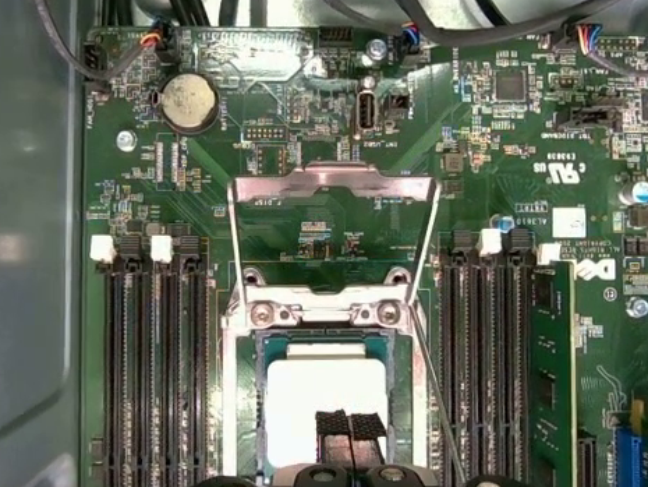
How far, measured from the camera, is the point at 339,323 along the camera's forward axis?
0.671 ft

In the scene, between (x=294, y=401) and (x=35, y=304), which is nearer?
(x=35, y=304)

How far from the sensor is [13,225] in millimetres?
160

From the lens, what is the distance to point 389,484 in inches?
4.46

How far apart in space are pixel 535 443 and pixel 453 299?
59 mm

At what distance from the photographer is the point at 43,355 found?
180 mm

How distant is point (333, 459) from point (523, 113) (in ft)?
0.491

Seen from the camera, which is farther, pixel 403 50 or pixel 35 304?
pixel 403 50

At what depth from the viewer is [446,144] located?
8.30 inches

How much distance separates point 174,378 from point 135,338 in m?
0.021

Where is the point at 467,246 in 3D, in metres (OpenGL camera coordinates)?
(0.052, -0.001, -0.199)

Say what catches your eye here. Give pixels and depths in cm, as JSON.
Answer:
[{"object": "coin battery", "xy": [190, 99], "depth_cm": 20.0}, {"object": "cpu cover", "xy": [333, 177], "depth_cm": 15.2}, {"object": "green motherboard", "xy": [284, 88], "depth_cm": 20.7}]

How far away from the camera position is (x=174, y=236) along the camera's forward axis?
204 mm

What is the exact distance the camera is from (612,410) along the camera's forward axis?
0.704 feet

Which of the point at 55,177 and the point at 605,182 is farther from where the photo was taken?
the point at 605,182

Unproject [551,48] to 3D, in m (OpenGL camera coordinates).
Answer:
(0.089, 0.076, -0.212)

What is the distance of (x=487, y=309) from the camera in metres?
0.209

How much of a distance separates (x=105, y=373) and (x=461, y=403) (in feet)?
0.433
